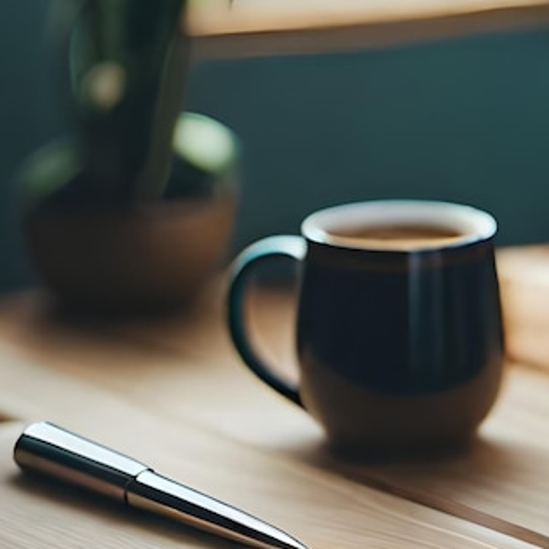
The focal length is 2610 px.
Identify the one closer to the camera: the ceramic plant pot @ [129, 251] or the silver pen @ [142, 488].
the silver pen
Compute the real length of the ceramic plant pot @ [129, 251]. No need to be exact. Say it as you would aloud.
ten centimetres
